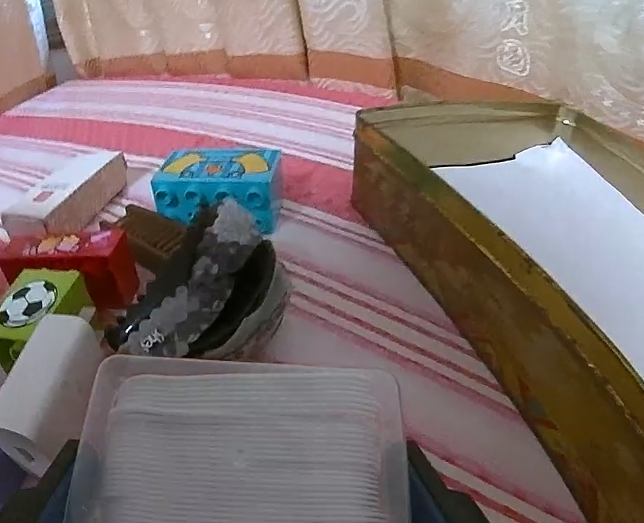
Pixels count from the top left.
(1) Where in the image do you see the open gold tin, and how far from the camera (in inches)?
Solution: x=561, y=350, 5.0 inches
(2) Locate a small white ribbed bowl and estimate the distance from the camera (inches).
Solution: I'd need a view that shows the small white ribbed bowl, and this one doesn't.
